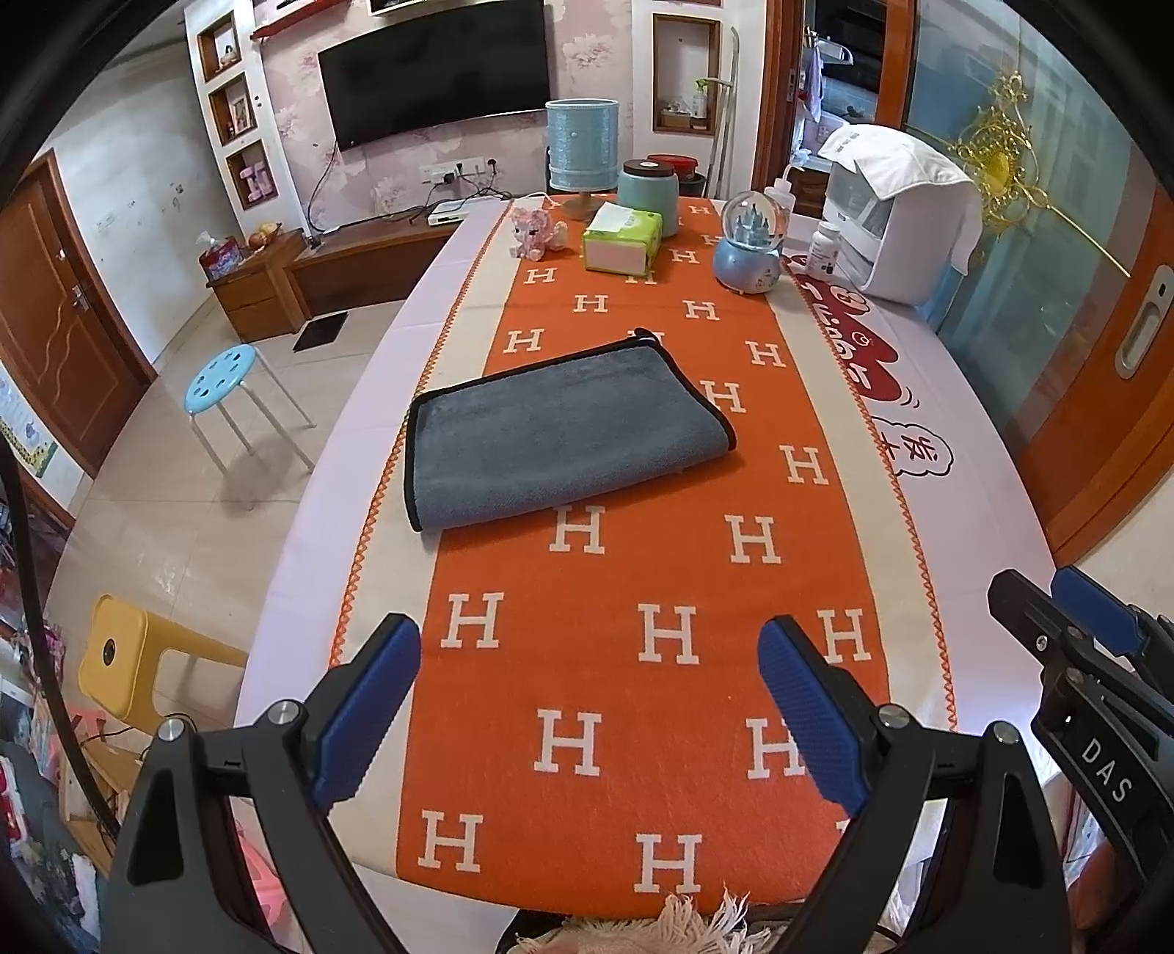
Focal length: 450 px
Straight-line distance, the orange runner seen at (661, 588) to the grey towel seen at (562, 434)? About 17.3cm.
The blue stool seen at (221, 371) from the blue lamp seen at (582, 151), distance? About 126.2cm.
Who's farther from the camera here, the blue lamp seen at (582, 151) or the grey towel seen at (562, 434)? The blue lamp.
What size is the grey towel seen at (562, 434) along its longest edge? About 29.6cm.
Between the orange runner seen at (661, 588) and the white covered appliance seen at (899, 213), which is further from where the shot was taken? The white covered appliance.
